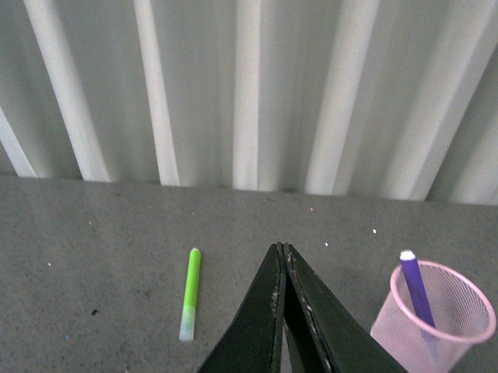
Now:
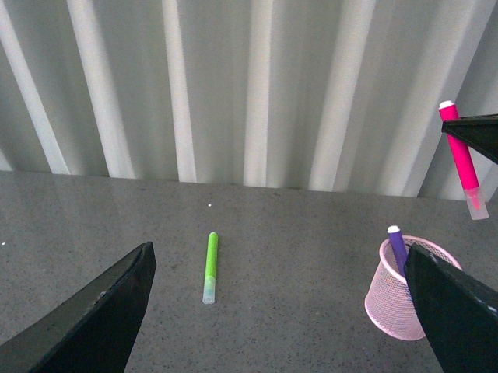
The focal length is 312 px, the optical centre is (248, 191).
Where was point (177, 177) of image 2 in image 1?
[158, 179]
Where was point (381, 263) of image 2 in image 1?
[392, 295]
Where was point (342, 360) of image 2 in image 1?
out of view
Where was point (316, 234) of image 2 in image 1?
[313, 248]
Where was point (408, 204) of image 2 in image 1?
[416, 210]
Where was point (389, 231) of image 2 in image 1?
[402, 256]
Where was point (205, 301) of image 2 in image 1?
[182, 339]
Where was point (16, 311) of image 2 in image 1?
out of view
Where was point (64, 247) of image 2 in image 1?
[21, 269]
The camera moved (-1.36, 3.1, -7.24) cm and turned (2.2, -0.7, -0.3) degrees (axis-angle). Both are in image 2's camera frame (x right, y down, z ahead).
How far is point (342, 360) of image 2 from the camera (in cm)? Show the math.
Same point in image 1: out of view, so can't triangulate
Depth ≈ 35.4 cm
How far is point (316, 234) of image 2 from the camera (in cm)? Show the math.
Same point in image 1: (313, 248)
Lens distortion: small
Corrected for the turn = (313, 248) rotated by (-2.2, 0.7, 0.3) degrees = (317, 261)
Parallax in y = 261 - 234 = 27 px
Pixels from centre = 261 - 191 = 70 px
Depth = (focal length × move down - pixels from centre × move ahead) / parallax = (312 × 3.1 - 70 × (-7.24)) / 27 = (967.2 - (-506.8)) / 27 = 1474 / 27 = 54.6 cm
